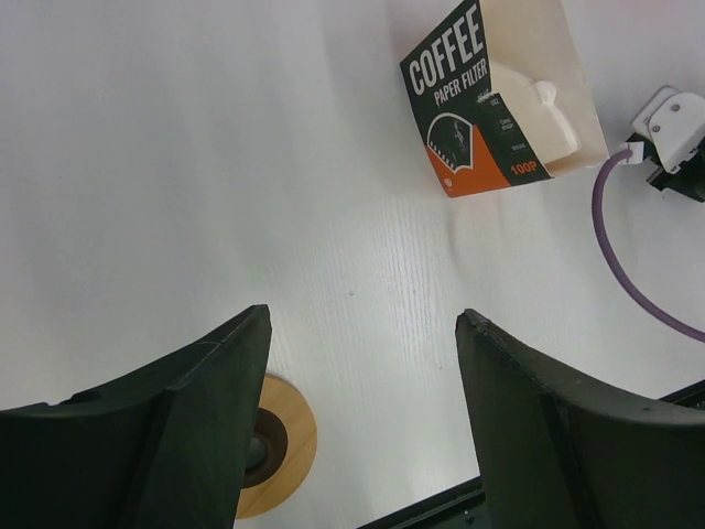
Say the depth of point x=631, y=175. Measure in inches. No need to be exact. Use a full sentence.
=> From the lens, point x=631, y=175 is about 19 in away.
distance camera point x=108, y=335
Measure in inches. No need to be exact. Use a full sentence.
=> Seen from the camera, point x=108, y=335 lies at a depth of 13 in.
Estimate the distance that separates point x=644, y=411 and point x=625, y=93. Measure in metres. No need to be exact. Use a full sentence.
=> In the real scene, point x=644, y=411 and point x=625, y=93 are separated by 0.52 m, point to point.
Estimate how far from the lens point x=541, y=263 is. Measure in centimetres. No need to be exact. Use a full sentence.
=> Relative to the camera, point x=541, y=263 sits at a depth of 45 cm.
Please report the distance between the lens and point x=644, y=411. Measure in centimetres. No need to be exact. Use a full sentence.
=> In this image, the depth of point x=644, y=411 is roughly 6 cm.
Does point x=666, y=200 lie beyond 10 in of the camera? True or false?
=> True
